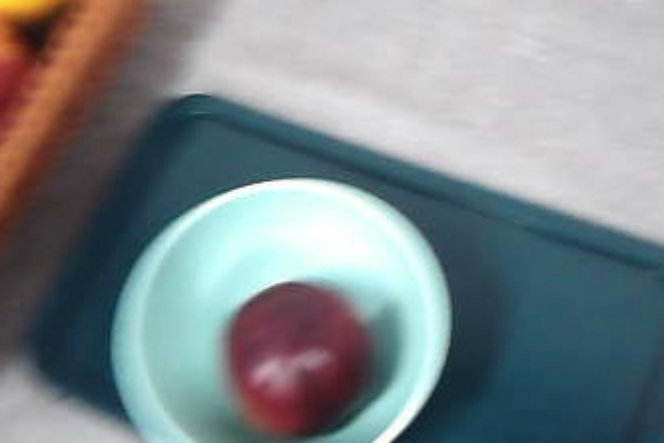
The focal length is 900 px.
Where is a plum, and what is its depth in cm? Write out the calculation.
Pixel: (298, 340)
Opposite edges: (299, 282), (299, 436)
Size in pixels = 436 − 282 = 154 px
Physical size ≈ 5.8 cm
Distance from the camera = focal length × physical size ÷ size in pixels = 900 × 5.8 ÷ 154 = 33.9 cm
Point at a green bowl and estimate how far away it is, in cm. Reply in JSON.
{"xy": [298, 230], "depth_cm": 37.5}
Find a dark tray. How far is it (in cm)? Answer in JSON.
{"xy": [581, 320], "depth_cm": 36.9}
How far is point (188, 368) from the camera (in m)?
0.360
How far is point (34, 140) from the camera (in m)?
0.386
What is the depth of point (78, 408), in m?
0.398
